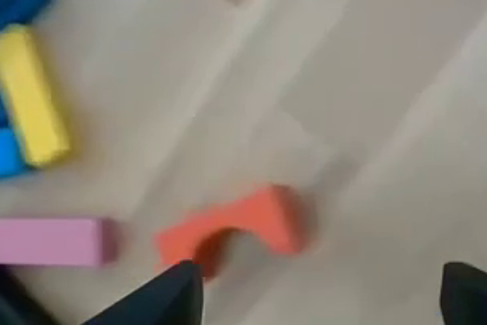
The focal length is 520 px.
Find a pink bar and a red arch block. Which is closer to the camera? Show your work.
Pink bar: pixel (16, 240), depth ~ 27.0 cm
Red arch block: pixel (261, 215), depth ~ 21.8 cm
Compare the depths: 21.8 < 27.0
Closer to the camera: red arch block
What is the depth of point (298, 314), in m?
0.245
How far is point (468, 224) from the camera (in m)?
0.223
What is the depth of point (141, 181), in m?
0.267
